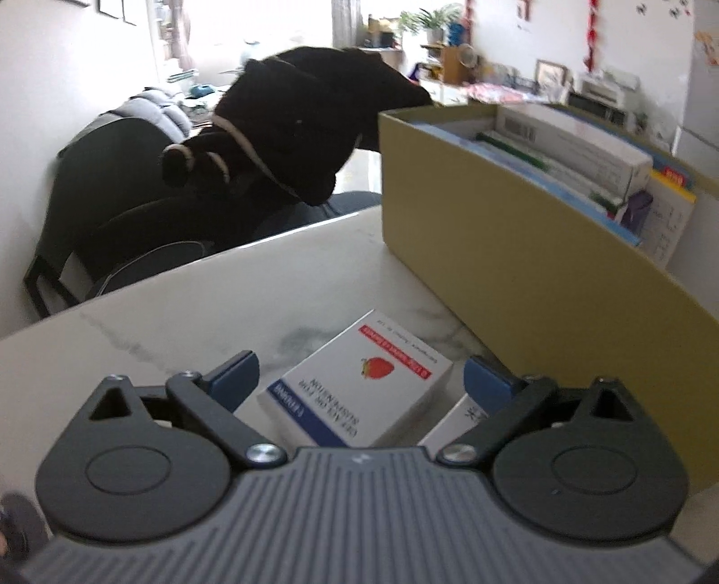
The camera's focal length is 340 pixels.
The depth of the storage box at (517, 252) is 15.0 cm.
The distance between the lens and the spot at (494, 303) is 18.0 cm.
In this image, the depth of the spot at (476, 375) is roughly 11.5 cm.
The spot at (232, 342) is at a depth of 21.4 cm.
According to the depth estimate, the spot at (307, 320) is 22.7 cm from the camera.
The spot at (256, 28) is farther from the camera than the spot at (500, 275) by 303.7 cm.
